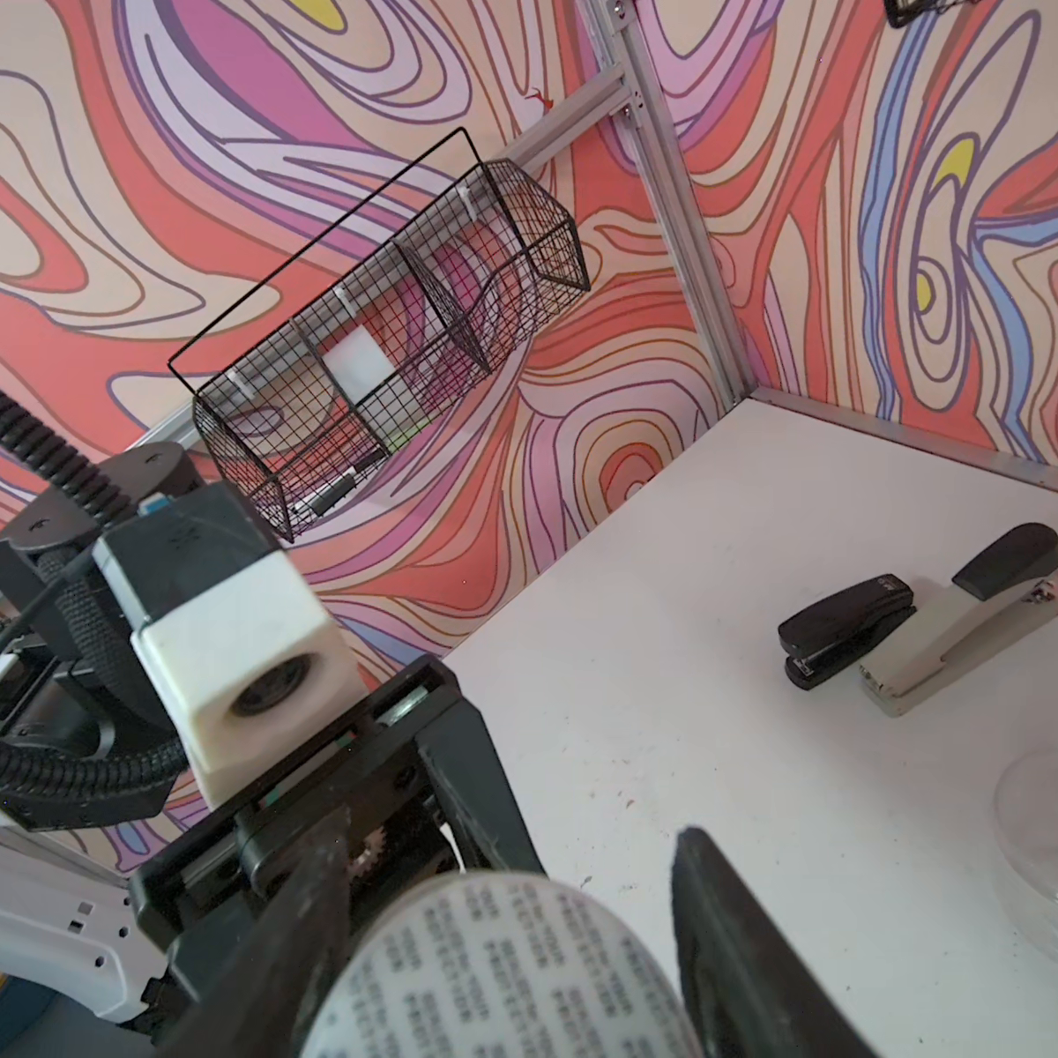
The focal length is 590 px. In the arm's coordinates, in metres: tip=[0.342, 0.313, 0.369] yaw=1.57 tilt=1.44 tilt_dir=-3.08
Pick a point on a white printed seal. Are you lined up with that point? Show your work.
White printed seal: at (505, 971)
Going straight down, the gripper lands: below the image
Error right in the image ~ 0.001 m
Error up in the image ~ -0.016 m, ignoring height (the point only appears above the landing spot because of the viewpoint)
Image right, in the arm's axes = (cos(yaw), sin(yaw)) = (cos(1.57), sin(1.57)) = (0.001, 1.000)
Image up, in the arm's axes = (-sin(yaw), cos(yaw)) = (-1.000, 0.001)
Move = error right * image right + error up * image up = 0.001 * (0.001, 1.000) + (-0.016) * (-1.000, 0.001) = (0.016, 0.001) m
New position = tip + move = (0.342, 0.313) + (0.016, 0.001) = (0.358, 0.314) m
Distance to move = sqrt(0.016**2 + 0.001**2) = 0.016 m
Lined up (within 0.02 m)? 0.016 < 0.02, so yes
